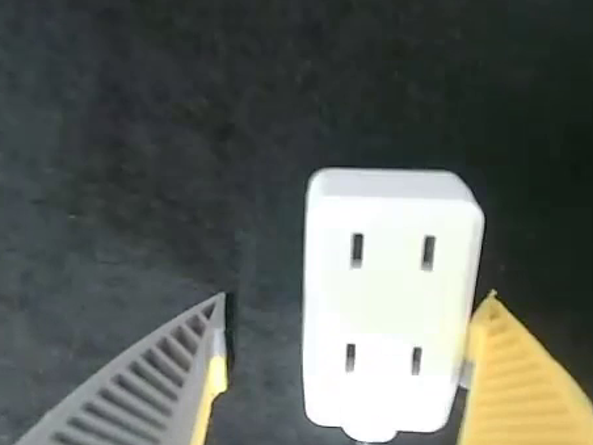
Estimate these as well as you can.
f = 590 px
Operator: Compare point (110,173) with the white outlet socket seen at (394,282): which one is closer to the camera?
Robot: white outlet socket seen at (394,282)
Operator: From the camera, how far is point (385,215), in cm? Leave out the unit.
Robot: 10
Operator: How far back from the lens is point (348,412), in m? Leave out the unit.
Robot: 0.12
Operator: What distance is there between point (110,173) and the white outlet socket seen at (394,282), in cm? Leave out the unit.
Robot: 7
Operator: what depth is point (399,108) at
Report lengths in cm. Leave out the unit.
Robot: 12
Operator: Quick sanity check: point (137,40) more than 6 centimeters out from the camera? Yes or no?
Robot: Yes
